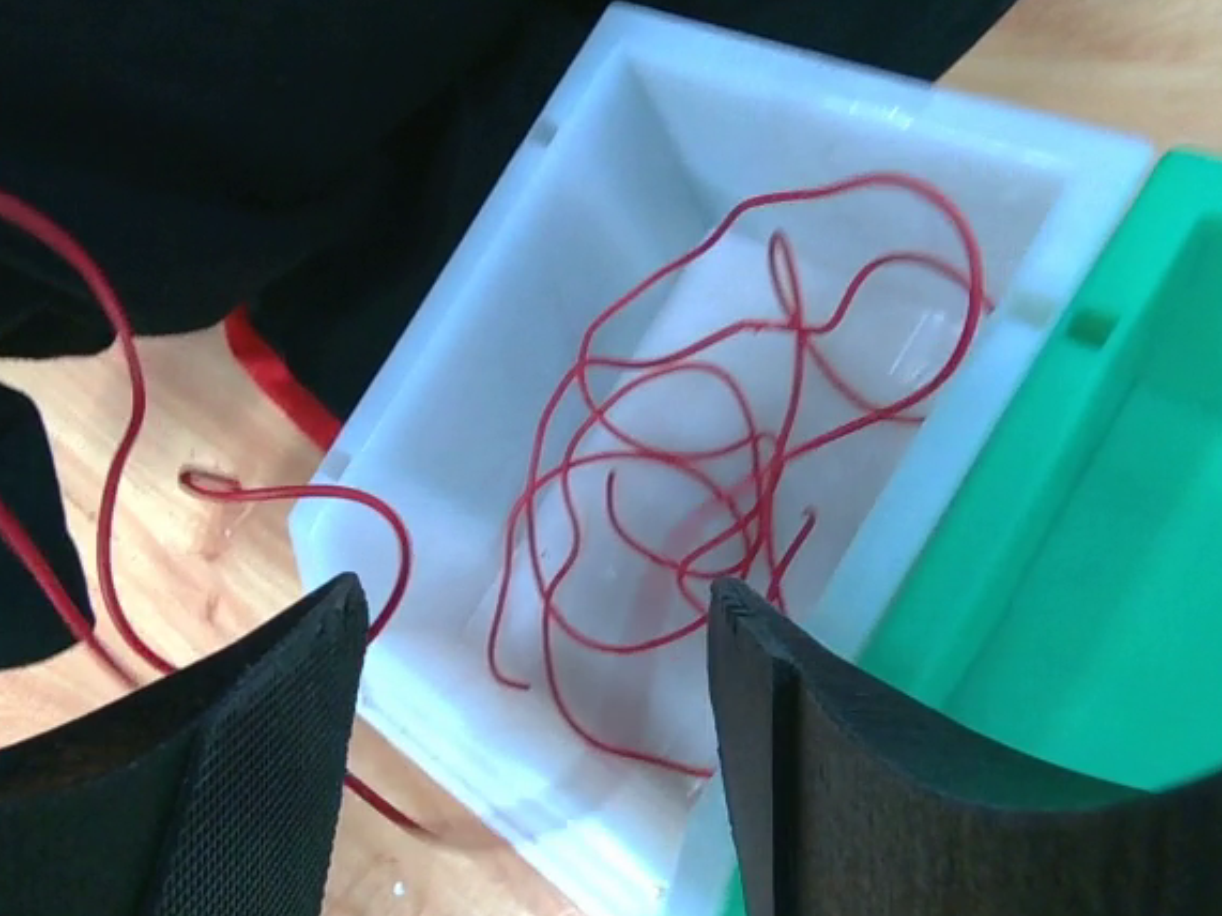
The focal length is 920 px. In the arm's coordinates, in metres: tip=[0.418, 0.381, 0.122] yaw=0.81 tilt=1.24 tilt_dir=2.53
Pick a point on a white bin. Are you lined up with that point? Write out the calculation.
White bin: at (700, 116)
Spot straight below the gripper: (707, 678)
Gap right in the image ~ 0.022 m
Gap up in the image ~ 0.122 m
Image right, in the arm's axes = (cos(yaw), sin(yaw)) = (cos(0.81), sin(0.81)) = (0.689, 0.724)
Image up, in the arm's axes = (-sin(yaw), cos(yaw)) = (-0.724, 0.689)
Move = gap right * image right + gap up * image up = 0.022 * (0.689, 0.724) + 0.122 * (-0.724, 0.689) = (-0.073, 0.100) m
Goal = tip + move = (0.418, 0.381) + (-0.073, 0.100) = (0.345, 0.481) m
Distance to move = sqrt((-0.073)**2 + 0.100**2) = 0.124 m
Lined up (within 0.02 m)? 0.124 >= 0.02, so no
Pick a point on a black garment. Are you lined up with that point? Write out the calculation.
Black garment: at (260, 123)
Spot straight below the gripper: (707, 678)
Gap right in the image ~ -0.070 m
Gap up in the image ~ 0.116 m
Image right, in the arm's axes = (cos(yaw), sin(yaw)) = (cos(0.81), sin(0.81)) = (0.689, 0.724)
Image up, in the arm's axes = (-sin(yaw), cos(yaw)) = (-0.724, 0.689)
Move = gap right * image right + gap up * image up = -0.070 * (0.689, 0.724) + 0.116 * (-0.724, 0.689) = (-0.132, 0.029) m
Goal = tip + move = (0.418, 0.381) + (-0.132, 0.029) = (0.286, 0.410) m
Distance to move = sqrt((-0.132)**2 + 0.029**2) = 0.135 m
Lined up (within 0.02 m)? 0.135 >= 0.02, so no
